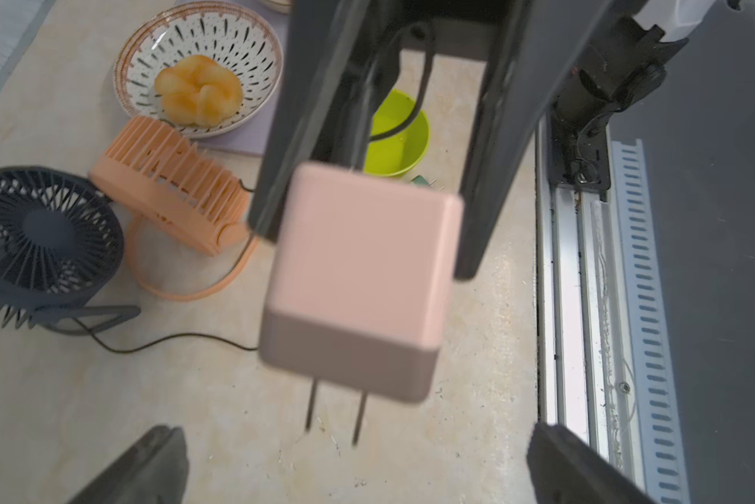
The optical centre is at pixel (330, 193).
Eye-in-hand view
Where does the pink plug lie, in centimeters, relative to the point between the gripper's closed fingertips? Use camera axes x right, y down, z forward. (0.4, -4.0, -1.9)
